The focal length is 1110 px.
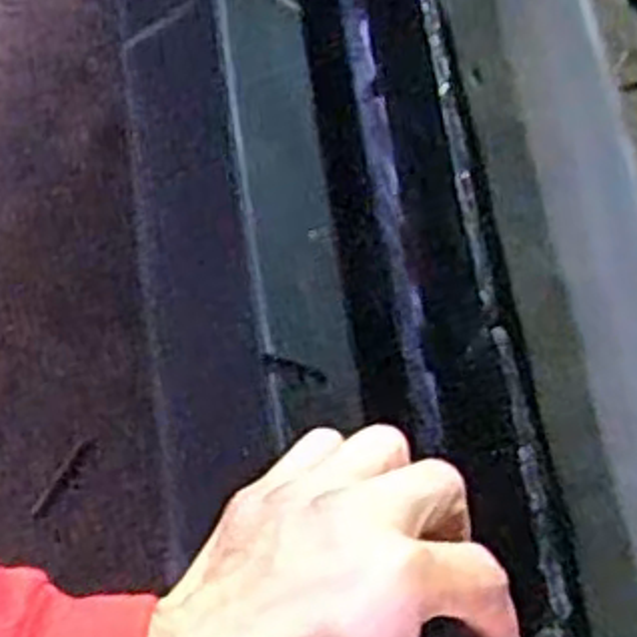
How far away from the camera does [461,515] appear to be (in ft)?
1.14

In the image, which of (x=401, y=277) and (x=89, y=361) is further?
(x=89, y=361)

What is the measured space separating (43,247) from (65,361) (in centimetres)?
8.8

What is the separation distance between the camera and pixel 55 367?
727mm

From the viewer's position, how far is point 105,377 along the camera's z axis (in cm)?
72.4

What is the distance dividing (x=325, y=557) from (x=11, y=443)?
0.45 metres

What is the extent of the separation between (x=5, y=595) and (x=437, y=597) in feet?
0.40

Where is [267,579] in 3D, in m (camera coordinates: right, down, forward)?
(-0.014, 0.074, 0.310)

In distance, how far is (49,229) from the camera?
769 mm

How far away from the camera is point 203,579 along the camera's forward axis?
32.5 centimetres

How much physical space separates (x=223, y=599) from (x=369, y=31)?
0.29 metres

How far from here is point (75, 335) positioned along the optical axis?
734mm

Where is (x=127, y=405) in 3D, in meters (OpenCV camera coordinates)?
(-0.124, 0.057, 0.717)

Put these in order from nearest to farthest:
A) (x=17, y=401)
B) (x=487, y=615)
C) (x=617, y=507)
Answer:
(x=487, y=615), (x=617, y=507), (x=17, y=401)

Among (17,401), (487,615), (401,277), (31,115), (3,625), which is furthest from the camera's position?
(31,115)

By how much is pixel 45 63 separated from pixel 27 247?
157 mm

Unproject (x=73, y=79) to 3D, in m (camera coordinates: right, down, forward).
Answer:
(-0.182, -0.177, 0.829)

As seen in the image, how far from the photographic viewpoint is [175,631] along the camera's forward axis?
0.31 metres

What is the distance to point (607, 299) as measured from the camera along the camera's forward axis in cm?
44.0

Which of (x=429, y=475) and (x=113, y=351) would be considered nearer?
(x=429, y=475)

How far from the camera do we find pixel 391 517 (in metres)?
0.32

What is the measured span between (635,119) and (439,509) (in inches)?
23.39

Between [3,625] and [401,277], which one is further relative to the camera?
[401,277]
